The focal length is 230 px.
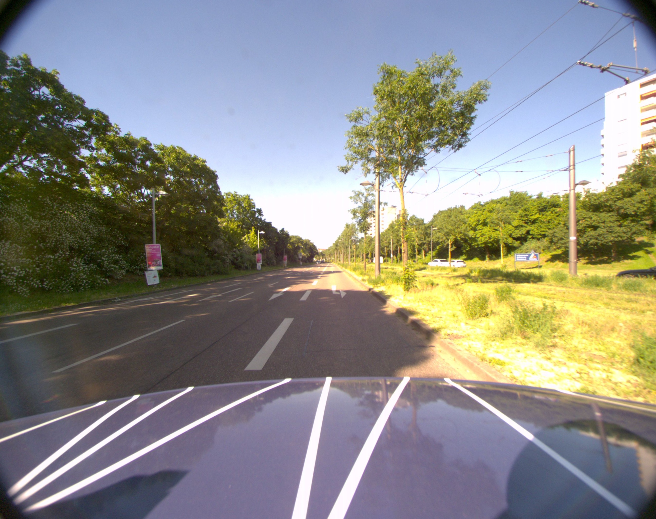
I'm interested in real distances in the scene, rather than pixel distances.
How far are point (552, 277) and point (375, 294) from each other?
407 inches

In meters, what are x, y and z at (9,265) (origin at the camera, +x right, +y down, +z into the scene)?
(-14.77, 0.14, 10.63)

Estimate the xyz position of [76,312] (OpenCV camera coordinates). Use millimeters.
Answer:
(-9724, 1947, 8868)

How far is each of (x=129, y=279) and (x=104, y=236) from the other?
11.1 feet

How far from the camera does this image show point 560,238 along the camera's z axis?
29.7 metres

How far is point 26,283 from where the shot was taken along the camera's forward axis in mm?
9954

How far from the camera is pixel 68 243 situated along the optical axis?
12.5 meters

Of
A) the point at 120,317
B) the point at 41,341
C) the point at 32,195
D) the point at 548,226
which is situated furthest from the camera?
the point at 548,226

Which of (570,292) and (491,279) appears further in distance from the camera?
(491,279)

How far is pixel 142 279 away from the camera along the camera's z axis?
1699 cm

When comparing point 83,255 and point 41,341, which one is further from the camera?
point 83,255

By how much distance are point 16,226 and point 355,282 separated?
1813 cm

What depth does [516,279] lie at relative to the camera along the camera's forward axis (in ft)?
45.4

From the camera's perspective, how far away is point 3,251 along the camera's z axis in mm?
10301

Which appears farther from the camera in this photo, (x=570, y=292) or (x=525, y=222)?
(x=525, y=222)

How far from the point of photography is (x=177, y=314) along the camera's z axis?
7.85m

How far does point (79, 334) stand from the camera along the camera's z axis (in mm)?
5893

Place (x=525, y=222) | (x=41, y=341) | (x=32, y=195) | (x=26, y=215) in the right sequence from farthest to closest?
(x=525, y=222), (x=32, y=195), (x=26, y=215), (x=41, y=341)

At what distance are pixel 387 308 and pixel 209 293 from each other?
10257mm

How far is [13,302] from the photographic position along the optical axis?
30.0 ft

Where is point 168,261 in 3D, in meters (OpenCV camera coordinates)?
(-12.90, -0.08, 18.54)

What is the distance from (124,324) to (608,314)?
533 inches

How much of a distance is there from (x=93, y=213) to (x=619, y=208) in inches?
1765
